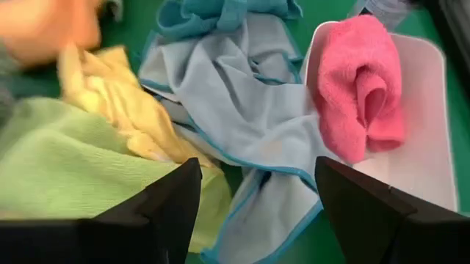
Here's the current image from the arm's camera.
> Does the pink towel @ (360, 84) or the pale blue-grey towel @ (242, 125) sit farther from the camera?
the pale blue-grey towel
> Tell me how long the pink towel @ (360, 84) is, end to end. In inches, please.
5.9 inches
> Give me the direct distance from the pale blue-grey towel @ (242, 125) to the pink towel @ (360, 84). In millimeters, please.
126 millimeters
